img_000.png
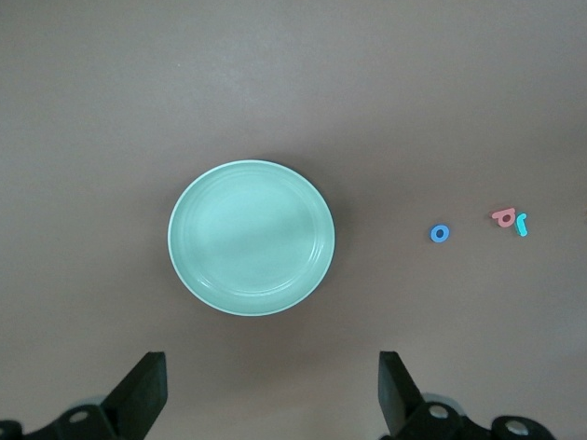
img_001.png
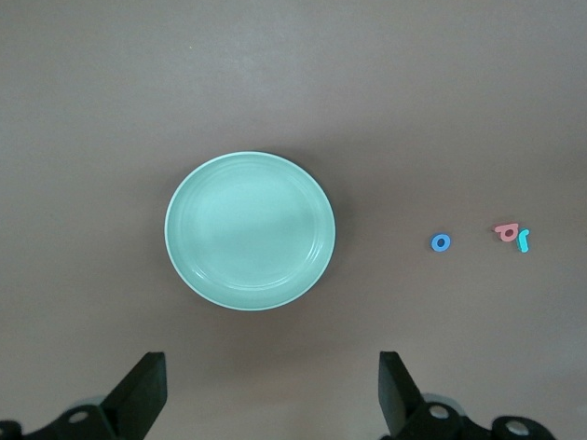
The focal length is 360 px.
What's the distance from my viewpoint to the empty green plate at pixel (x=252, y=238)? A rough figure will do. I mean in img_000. Estimated at 18 in.
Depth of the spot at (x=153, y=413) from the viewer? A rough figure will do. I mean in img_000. About 5 in from the camera.
